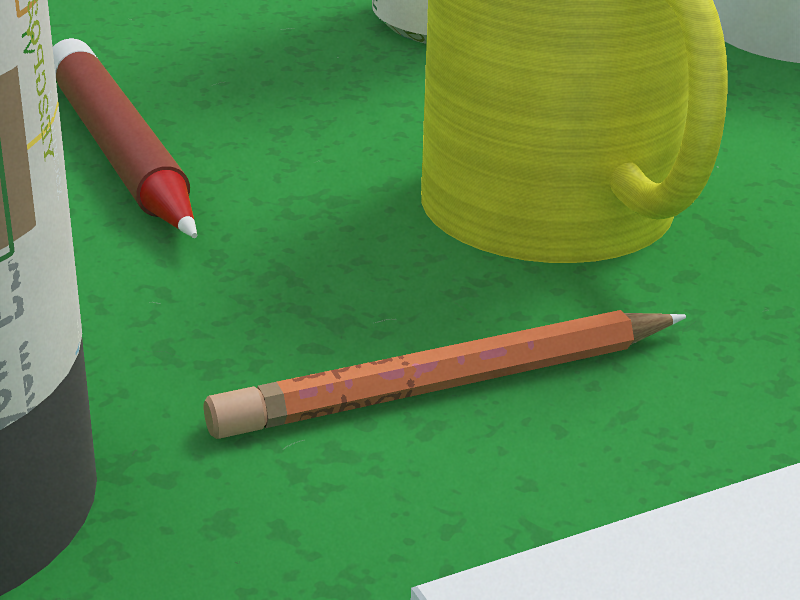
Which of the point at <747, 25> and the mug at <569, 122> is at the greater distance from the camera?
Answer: The point at <747, 25> is farther.
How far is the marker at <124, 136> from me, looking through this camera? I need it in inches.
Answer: 18.1 inches or so.
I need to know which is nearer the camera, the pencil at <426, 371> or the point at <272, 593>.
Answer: The point at <272, 593>, by the look of it.
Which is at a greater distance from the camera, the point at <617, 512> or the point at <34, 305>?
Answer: The more distant is the point at <617, 512>.
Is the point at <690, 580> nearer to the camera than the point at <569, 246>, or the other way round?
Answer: The point at <690, 580> is in front.
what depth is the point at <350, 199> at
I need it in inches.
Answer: Somewhere near 18.2 inches.
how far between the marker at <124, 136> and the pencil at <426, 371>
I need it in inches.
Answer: Somewhere around 5.9 inches.
